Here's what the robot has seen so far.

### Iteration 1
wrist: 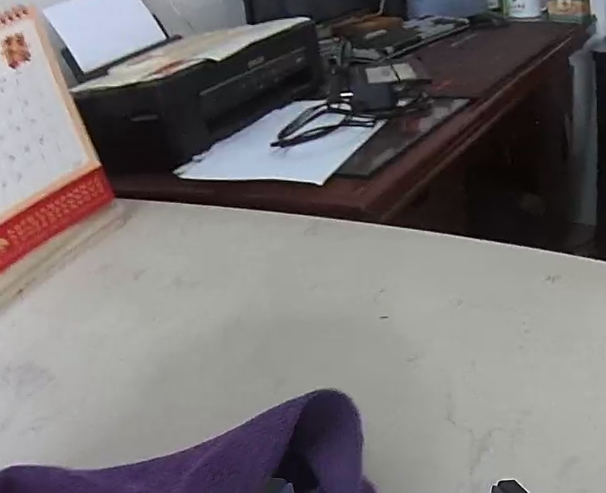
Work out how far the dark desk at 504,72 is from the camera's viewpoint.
Its depth is about 96.0 centimeters.

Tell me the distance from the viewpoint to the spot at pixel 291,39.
The camera is 93.7 centimeters from the spot at pixel 291,39.

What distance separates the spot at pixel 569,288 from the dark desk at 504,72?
roughly 70.5 centimeters

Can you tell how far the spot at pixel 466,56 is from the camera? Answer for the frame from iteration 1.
Looks like 109.1 centimeters.


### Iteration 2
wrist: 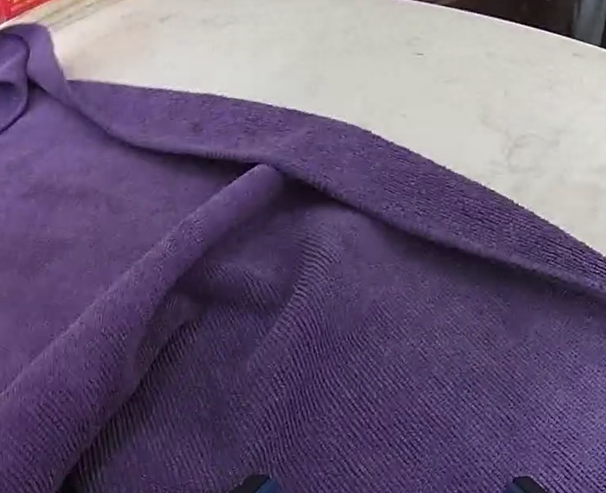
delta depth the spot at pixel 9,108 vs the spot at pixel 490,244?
Estimated 15.8 centimeters.


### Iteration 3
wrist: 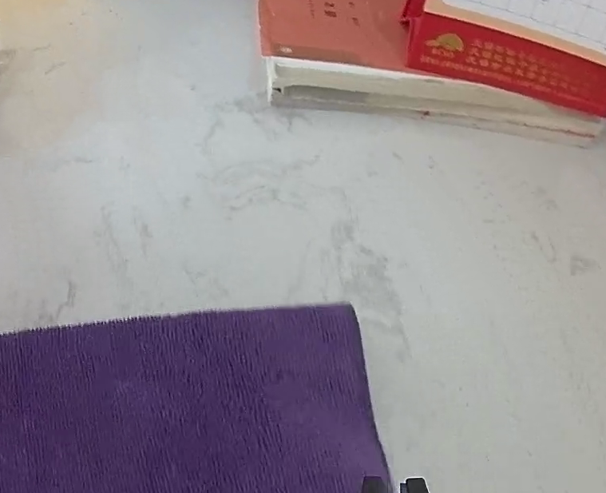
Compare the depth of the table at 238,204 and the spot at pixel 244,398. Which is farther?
The table at 238,204 is farther.

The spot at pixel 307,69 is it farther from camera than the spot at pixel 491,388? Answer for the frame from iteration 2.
yep


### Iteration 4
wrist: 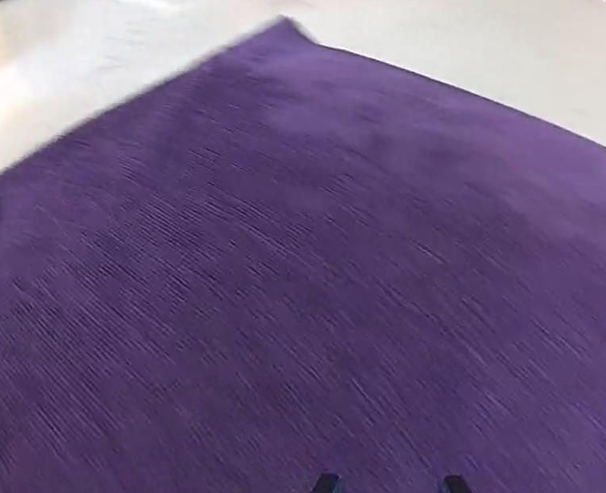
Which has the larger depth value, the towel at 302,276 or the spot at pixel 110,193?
It's the spot at pixel 110,193.

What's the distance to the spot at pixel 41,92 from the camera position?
40.0 centimeters from the camera.

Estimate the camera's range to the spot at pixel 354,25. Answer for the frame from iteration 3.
The spot at pixel 354,25 sits about 41.0 centimeters away.


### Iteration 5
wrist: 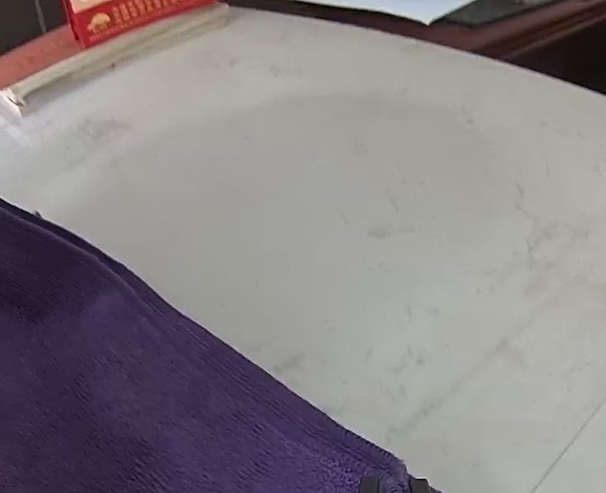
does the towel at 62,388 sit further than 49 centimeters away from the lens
nope

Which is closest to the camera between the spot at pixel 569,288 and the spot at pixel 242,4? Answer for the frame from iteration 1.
The spot at pixel 569,288 is closer.

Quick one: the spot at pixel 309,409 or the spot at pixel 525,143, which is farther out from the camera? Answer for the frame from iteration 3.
The spot at pixel 525,143 lies farther out.

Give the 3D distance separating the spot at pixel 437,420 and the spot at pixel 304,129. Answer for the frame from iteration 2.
About 15.8 centimeters apart.

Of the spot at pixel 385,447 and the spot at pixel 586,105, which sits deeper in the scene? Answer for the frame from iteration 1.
That's the spot at pixel 586,105.

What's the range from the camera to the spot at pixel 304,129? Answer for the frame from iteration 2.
27.9 centimeters from the camera.

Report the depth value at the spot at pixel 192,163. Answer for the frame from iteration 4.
The camera is 29.2 centimeters from the spot at pixel 192,163.

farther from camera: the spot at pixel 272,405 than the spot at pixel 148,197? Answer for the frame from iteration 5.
nope

